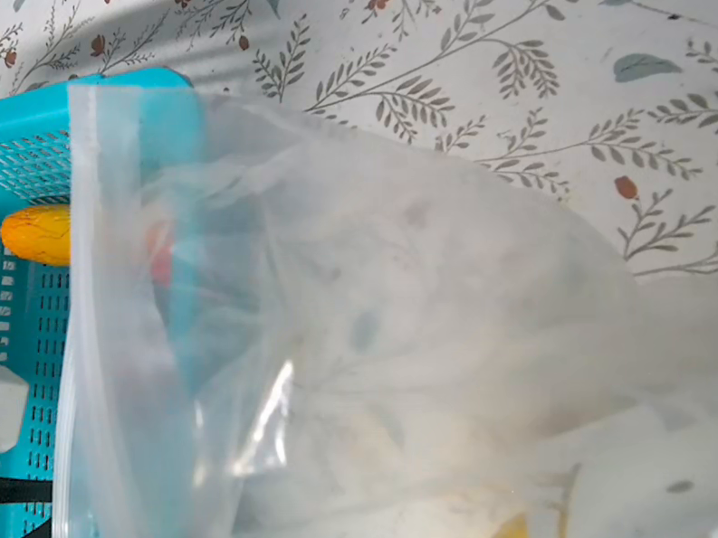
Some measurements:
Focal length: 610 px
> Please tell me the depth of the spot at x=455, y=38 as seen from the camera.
12.8in.
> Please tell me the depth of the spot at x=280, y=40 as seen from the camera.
14.2in.
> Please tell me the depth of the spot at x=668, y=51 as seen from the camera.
11.6in.
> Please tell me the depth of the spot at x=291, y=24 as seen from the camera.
14.1in.
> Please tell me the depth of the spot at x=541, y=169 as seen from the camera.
12.0in.
